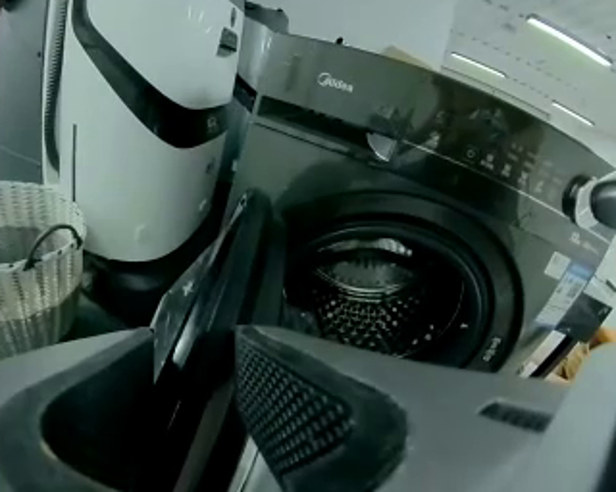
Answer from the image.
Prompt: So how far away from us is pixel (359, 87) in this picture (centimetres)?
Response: 34.8 cm

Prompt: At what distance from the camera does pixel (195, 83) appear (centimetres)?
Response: 55.4 cm

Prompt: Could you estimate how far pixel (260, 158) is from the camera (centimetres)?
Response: 41.8 cm

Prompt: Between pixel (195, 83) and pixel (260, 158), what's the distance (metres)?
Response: 0.323 m

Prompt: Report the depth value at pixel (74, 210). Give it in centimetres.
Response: 52.6 cm

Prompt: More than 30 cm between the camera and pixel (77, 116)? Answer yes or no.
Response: yes

